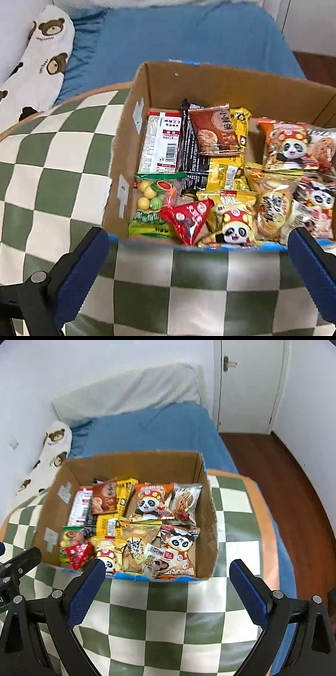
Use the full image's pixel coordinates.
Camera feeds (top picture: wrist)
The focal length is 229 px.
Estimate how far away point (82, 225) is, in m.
0.30
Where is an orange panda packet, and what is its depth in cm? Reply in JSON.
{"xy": [289, 142], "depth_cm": 31.4}
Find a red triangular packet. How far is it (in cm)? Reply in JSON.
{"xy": [190, 217], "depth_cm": 27.6}
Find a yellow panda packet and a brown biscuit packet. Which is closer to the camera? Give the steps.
Yellow panda packet: pixel (233, 219), depth: about 28.8 cm
Brown biscuit packet: pixel (214, 130), depth: about 33.9 cm
Compare the depths: 28.8 < 33.9
Answer: yellow panda packet
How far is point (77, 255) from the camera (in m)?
0.08
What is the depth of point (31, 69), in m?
0.90
